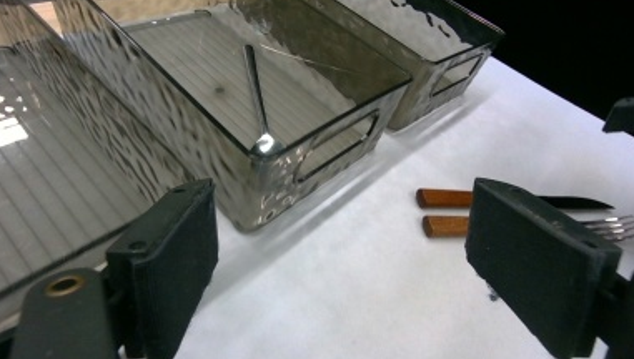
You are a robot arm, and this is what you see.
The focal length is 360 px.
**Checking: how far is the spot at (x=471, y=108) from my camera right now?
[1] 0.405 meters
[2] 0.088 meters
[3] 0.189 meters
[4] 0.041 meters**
[1] 0.405 meters

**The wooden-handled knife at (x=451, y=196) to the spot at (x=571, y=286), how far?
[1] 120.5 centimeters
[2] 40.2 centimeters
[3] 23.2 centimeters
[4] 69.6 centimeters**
[3] 23.2 centimeters

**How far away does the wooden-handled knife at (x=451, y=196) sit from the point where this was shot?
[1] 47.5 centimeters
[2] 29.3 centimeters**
[2] 29.3 centimeters

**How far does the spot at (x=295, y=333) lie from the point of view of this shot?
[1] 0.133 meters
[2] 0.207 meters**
[2] 0.207 meters

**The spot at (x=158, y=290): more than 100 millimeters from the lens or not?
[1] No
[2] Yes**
[1] No

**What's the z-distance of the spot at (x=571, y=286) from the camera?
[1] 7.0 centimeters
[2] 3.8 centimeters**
[1] 7.0 centimeters

